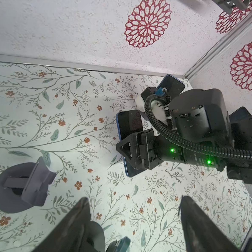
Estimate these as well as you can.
Question: Sideways move to line up with the tilted plate at x=26, y=186, please. I need it in centimetres. Digits only. Use signs: + is right.
Answer: -15.3

Question: What's the approach-axis offset to the tilted plate at x=26, y=186 from the fingertips (centimetres)? Digits only.
Answer: 8.3

